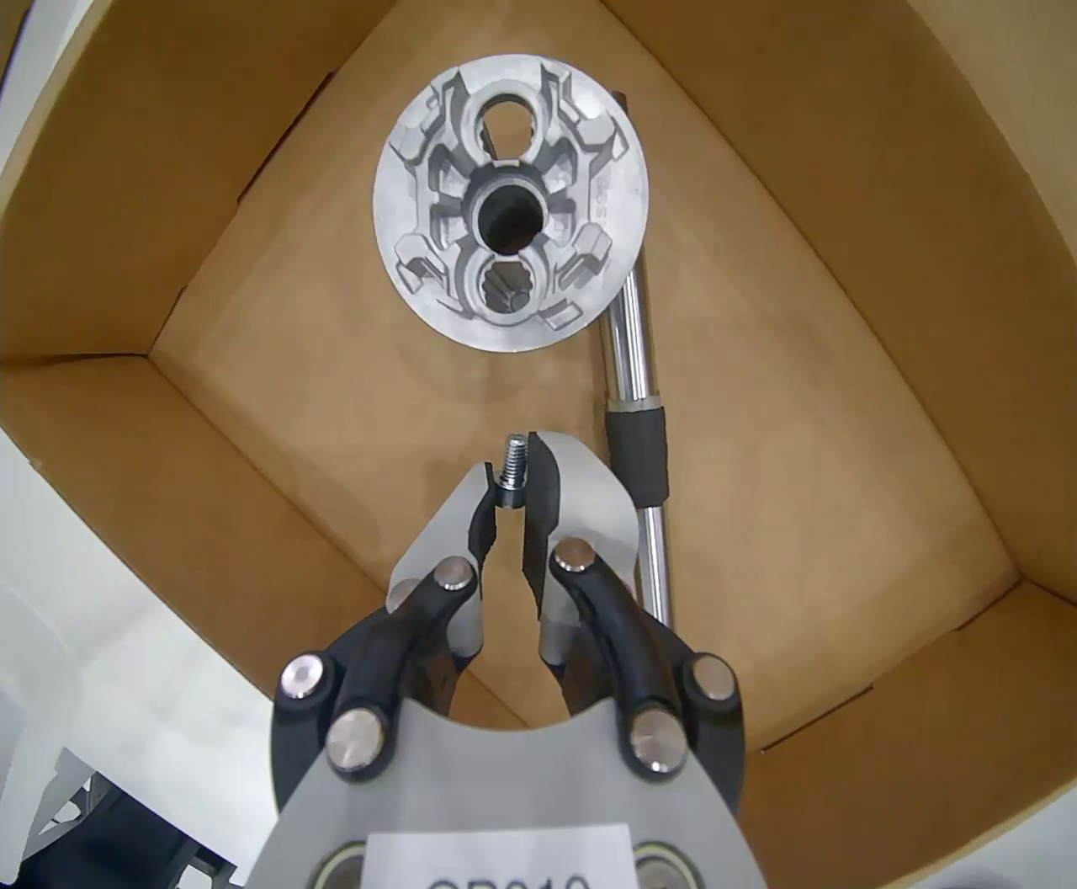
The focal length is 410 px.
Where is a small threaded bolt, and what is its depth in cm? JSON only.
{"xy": [509, 474], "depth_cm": 12.0}
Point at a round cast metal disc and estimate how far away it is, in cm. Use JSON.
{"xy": [512, 222], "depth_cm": 9.1}
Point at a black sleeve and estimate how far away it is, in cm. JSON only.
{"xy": [639, 430], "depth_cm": 13.1}
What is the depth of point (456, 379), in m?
0.151
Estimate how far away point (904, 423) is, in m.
0.134
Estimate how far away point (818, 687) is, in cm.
16.2
